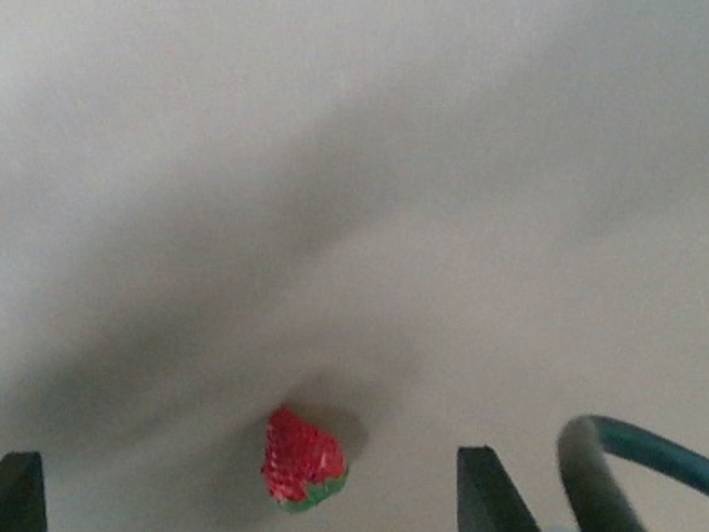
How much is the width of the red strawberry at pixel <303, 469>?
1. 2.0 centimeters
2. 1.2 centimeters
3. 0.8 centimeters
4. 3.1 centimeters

4

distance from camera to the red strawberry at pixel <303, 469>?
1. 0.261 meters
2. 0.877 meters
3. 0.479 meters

1

